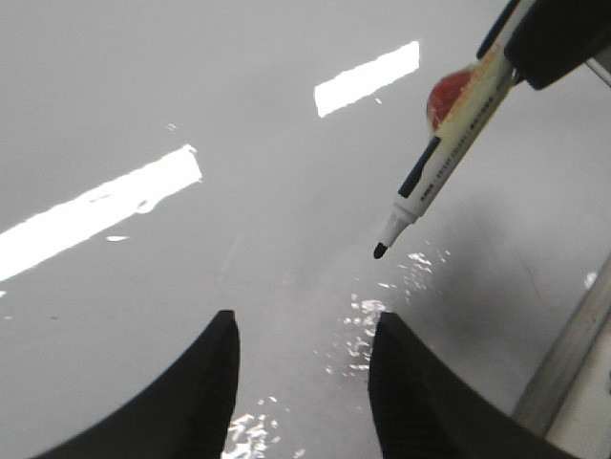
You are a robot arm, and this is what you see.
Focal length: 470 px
marker position in the image ... [441, 163]
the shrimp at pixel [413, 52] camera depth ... no shrimp visible
